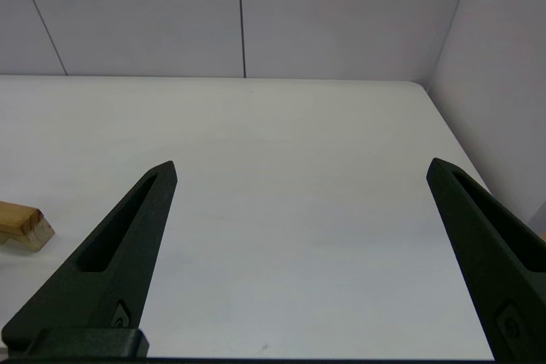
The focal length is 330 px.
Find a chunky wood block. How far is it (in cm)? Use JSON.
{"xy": [10, 221], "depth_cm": 34.6}
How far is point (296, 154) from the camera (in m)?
0.501
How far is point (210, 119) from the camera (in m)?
0.582
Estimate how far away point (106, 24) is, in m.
0.615
